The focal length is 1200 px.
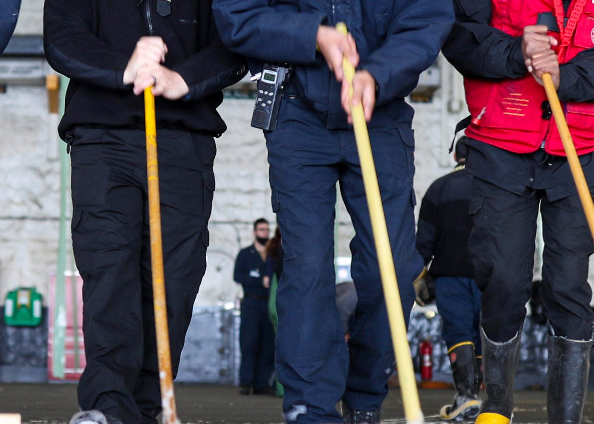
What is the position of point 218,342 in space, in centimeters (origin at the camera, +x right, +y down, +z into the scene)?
(-79, 131, 1230)

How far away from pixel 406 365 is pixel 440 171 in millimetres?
10284

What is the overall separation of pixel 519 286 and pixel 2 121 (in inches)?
389

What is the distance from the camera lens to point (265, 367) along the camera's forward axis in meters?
9.70

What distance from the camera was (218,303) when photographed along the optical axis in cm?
1239

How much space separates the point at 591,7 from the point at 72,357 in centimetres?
946

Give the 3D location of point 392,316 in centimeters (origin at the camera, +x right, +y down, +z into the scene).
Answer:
(19, 21, 239)

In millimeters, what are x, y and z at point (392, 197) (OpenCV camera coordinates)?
(227, -34, 2845)

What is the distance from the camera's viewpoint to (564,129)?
2.91 m

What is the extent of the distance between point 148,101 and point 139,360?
2.10ft

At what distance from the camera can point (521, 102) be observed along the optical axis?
124 inches

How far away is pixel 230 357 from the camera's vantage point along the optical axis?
1228 centimetres

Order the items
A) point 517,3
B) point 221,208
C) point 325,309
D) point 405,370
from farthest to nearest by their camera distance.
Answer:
point 221,208
point 517,3
point 325,309
point 405,370

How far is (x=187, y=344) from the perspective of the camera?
12.0 meters

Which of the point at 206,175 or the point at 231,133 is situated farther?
the point at 231,133

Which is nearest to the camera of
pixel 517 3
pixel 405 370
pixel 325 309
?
pixel 405 370

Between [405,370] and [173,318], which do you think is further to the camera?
[173,318]

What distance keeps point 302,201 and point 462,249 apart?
150 inches

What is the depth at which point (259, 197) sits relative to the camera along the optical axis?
12239 mm

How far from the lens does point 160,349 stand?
266 cm

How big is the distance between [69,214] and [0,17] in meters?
9.51

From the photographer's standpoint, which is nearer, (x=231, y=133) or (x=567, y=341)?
(x=567, y=341)

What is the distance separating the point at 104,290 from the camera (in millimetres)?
2943
